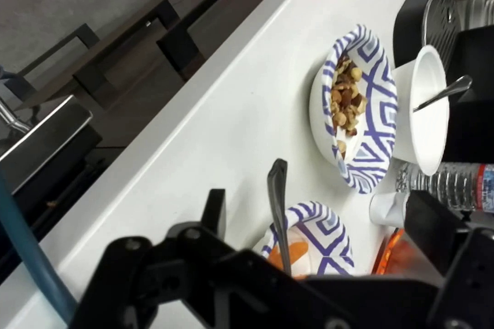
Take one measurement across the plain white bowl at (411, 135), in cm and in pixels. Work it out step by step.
Real size ≈ 13.3 cm
Opposite edges: (420, 169), (421, 48)
Size in pixels = sqrt((421 - 420)^2 + (169 - 48)^2) = 121 px
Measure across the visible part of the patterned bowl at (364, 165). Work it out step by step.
Real size ≈ 14.0 cm
Opposite edges: (347, 183), (360, 25)
Size in pixels = sqrt((360 - 347)^2 + (183 - 25)^2) = 159 px
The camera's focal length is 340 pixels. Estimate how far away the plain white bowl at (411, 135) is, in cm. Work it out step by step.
Distance from the camera = focal length * real size / size in pixels = 340 * 13.3 / 121 = 37.4 cm
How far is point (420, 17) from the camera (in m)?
0.428
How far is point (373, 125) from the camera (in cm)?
36.7
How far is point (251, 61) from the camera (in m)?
0.248
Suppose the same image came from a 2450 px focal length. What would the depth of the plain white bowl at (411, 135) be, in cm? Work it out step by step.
Distance from the camera = focal length * real size / size in pixels = 2450 * 13.3 / 121 = 269.3 cm
